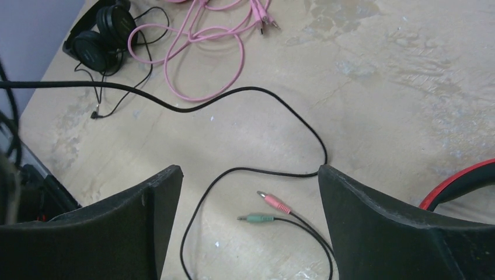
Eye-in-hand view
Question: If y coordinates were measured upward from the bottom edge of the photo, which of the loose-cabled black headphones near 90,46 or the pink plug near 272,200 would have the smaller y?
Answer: the pink plug

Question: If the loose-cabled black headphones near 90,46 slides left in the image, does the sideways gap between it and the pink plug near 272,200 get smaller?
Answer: no

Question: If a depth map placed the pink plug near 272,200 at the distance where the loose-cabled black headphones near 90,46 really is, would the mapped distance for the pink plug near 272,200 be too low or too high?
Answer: too high

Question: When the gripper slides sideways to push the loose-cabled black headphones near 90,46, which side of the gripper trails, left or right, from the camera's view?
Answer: right

